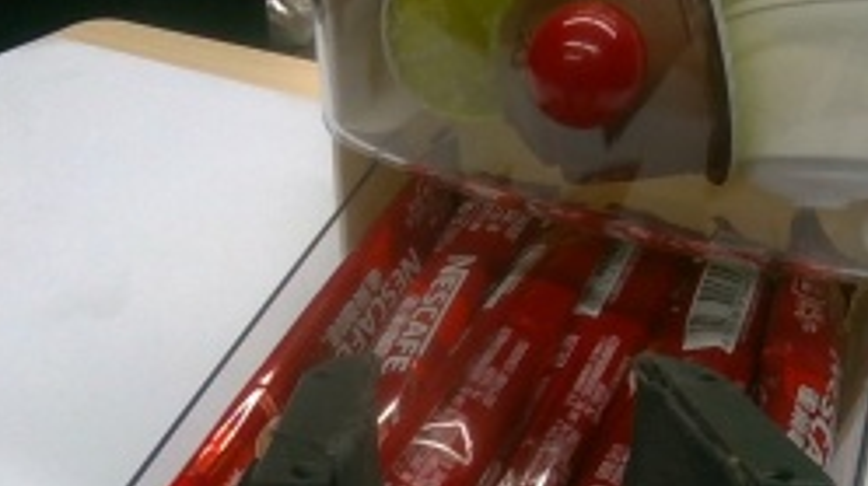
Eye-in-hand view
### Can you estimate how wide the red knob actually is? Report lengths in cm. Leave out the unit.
1.7

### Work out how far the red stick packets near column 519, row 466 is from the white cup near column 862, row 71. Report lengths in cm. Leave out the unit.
9.1

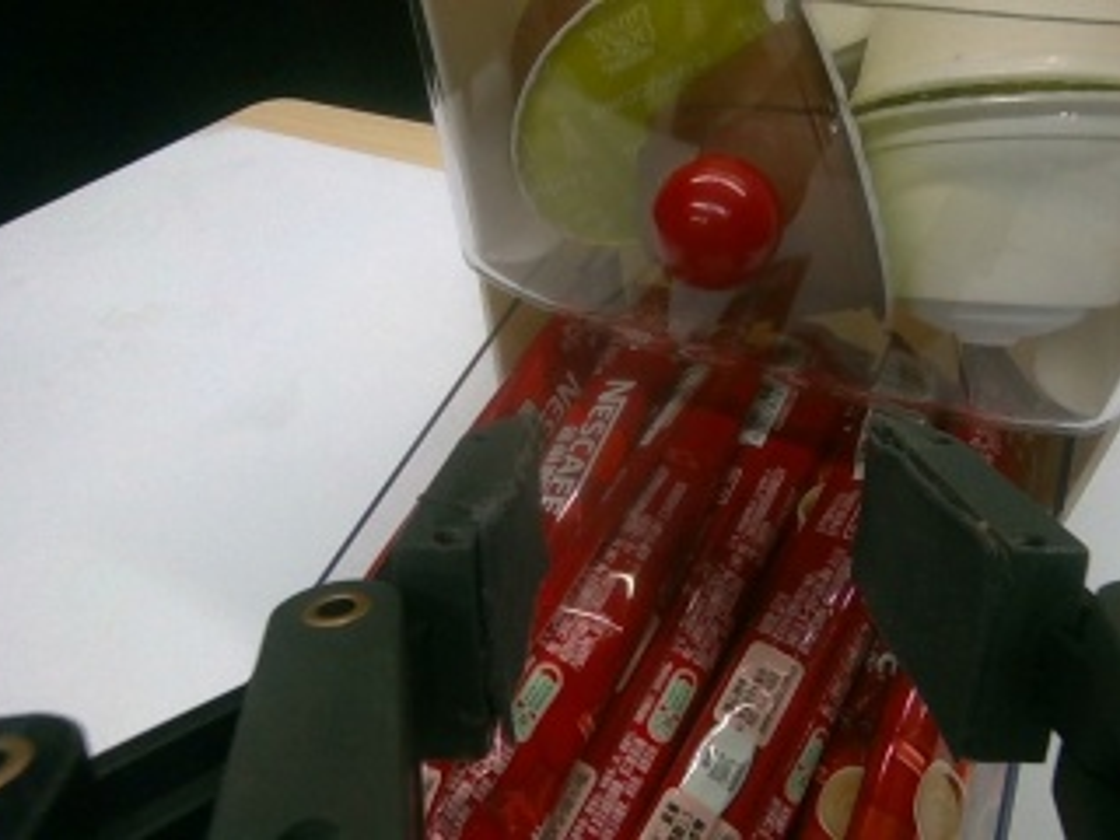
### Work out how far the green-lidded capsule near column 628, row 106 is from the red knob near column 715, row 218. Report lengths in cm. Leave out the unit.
3.7

